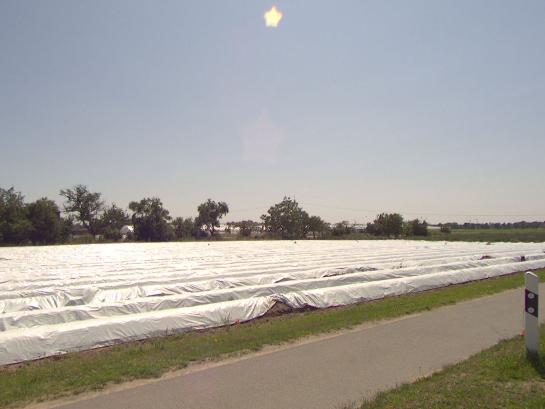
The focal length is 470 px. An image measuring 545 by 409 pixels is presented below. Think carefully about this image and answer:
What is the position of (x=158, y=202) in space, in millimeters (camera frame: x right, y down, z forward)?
(-19093, -414, 77375)

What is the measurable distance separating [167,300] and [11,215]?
55698 mm

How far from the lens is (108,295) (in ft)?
43.0

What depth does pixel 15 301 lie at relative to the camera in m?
11.2

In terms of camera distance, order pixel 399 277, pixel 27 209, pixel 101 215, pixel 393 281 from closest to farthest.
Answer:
pixel 393 281
pixel 399 277
pixel 27 209
pixel 101 215

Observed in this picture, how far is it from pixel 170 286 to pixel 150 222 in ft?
202

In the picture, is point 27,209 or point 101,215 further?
point 101,215

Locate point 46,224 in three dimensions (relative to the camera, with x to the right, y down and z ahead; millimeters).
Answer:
(-31220, 2575, 61208)

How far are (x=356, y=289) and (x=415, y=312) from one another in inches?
143

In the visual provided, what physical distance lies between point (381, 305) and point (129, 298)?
6466 millimetres

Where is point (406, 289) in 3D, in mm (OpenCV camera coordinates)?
(4416, 2777, 16641)

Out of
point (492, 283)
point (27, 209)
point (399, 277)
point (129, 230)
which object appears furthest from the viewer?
point (129, 230)

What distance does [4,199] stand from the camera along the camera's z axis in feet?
194

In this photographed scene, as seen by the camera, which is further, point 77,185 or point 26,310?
point 77,185

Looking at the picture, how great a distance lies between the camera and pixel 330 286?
1450 cm

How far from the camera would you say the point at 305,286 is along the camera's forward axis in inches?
621

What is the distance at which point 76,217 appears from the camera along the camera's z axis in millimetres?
71911

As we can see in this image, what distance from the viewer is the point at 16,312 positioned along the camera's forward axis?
10.9m

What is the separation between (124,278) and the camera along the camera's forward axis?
17.8m

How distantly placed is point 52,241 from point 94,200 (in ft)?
39.8

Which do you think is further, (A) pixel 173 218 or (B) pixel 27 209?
(A) pixel 173 218

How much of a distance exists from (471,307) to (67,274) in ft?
47.8

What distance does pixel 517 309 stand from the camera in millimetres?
11688
